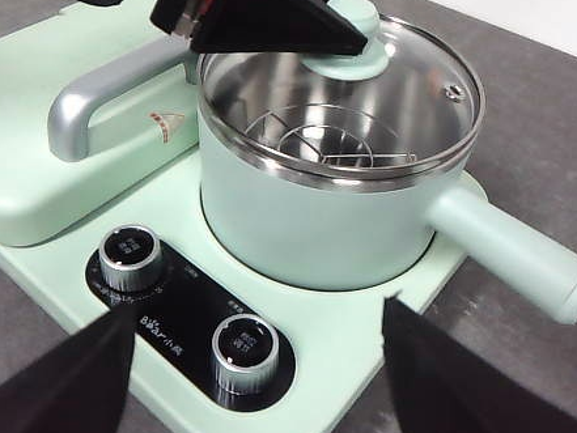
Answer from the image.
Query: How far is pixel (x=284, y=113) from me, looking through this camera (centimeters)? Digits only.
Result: 37.2
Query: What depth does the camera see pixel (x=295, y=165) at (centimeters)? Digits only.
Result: 27.6
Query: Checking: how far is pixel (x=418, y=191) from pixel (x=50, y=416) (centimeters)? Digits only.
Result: 23.3
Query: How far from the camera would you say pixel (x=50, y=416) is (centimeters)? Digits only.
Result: 8.3
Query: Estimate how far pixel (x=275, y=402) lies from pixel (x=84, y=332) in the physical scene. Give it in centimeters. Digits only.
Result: 19.9
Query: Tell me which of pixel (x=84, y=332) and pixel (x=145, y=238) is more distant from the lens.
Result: pixel (x=145, y=238)
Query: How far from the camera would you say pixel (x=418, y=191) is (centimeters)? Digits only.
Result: 29.1
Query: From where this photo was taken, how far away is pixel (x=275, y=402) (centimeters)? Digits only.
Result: 29.0
